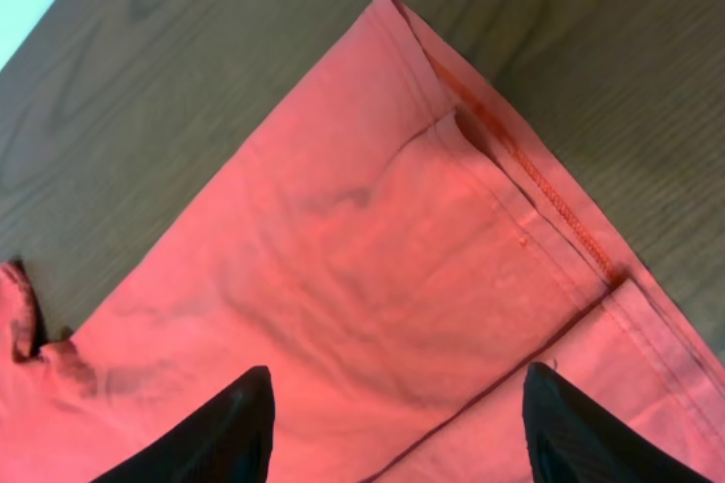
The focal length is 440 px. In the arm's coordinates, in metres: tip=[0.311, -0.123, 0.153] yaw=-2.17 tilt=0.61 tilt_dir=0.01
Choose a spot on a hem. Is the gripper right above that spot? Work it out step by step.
Hem: pixel (547, 201)
Spot straight below the gripper: (504, 319)
Offset right in the image ≈ 0.024 m
Offset up in the image ≈ 0.065 m
Image right, in the arm's axes = (cos(yaw), sin(yaw)) = (cos(-2.17), sin(-2.17)) = (-0.564, -0.826)
Image up, in the arm's axes = (-sin(yaw), cos(yaw)) = (0.826, -0.564)
Move = offset right * image right + offset up * image up = 0.024 * (-0.564, -0.826) + 0.065 * (0.826, -0.564) = (0.040, -0.056) m
Target = tip + move = (0.311, -0.123) + (0.040, -0.056) = (0.351, -0.179) m
Distance to move = sqrt(0.040^2 + (-0.056)^2) = 0.069 m
Lined up (within 0.02 m)? 0.069 >= 0.02, so no
